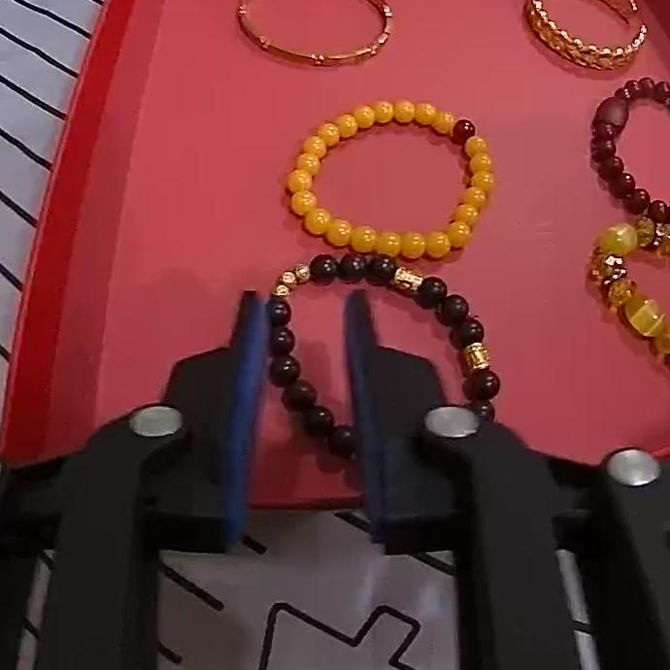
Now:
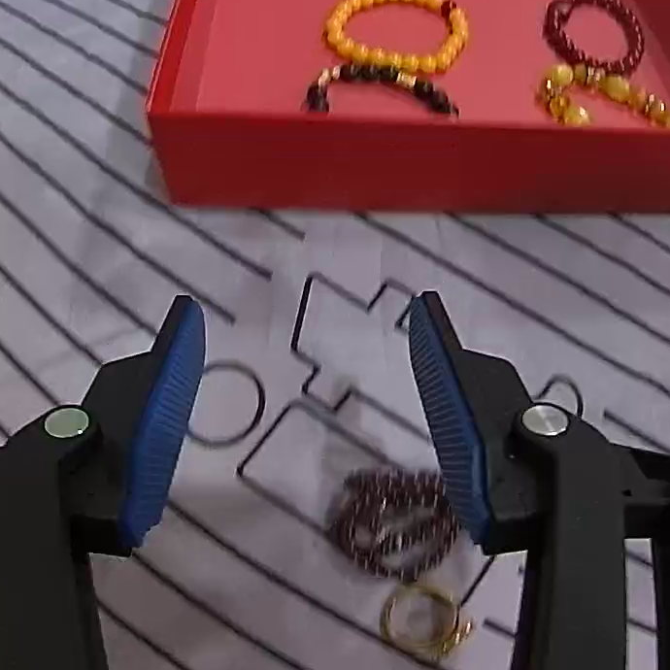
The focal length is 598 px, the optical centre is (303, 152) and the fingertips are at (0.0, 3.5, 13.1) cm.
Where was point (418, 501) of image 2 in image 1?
out of view
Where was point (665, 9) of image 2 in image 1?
out of view
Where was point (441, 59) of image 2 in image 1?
[456, 233]
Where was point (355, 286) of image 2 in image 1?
[336, 619]
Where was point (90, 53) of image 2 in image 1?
out of view
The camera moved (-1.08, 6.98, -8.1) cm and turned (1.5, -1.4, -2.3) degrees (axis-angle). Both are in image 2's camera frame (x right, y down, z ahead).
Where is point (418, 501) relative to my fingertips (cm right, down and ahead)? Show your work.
Same point in image 1: out of view, so can't triangulate
Depth by eye ≈ 14.4 cm
Right of the camera ≈ 3.2 cm
Down from the camera ≈ 9.7 cm
Offset = (right, down, depth) - fingertips = (3.2, 9.7, 14.4) - (0.0, 3.5, 13.1) = (3.2, 6.2, 1.3) cm
Is that point where the fingertips would close? no
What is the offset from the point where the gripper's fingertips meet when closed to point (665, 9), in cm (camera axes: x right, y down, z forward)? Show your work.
Same point in image 1: out of view, so can't triangulate
Depth by eye ≈ 26.9 cm
Right of the camera ≈ 19.2 cm
Down from the camera ≈ -7.6 cm
Offset = (right, down, depth) - fingertips = (19.2, -7.6, 26.9) - (0.0, 3.5, 13.1) = (19.2, -11.1, 13.8) cm
Is that point where the fingertips would close? no
